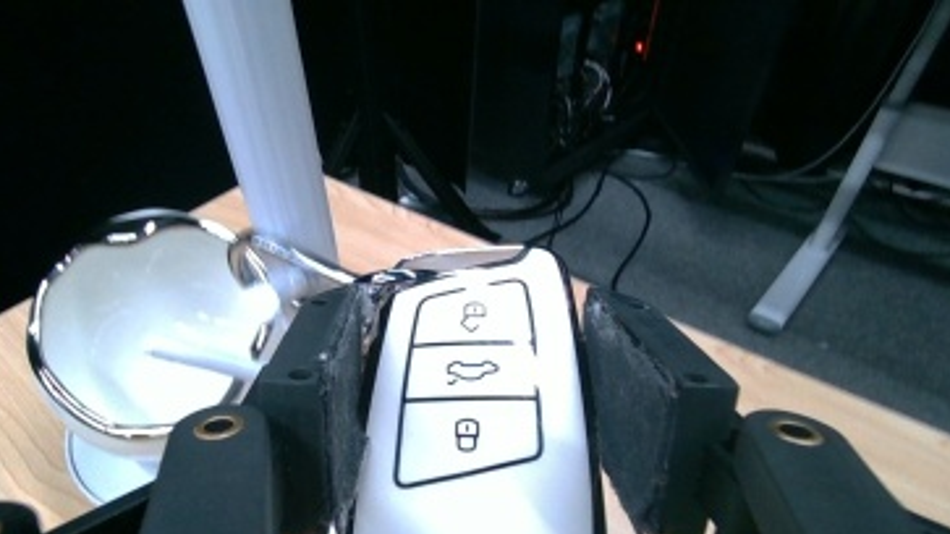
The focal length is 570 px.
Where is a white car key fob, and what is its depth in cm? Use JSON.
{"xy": [475, 527], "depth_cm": 8.5}
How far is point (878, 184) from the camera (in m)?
1.548
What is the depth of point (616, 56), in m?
1.624
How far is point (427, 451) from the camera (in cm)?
9.2
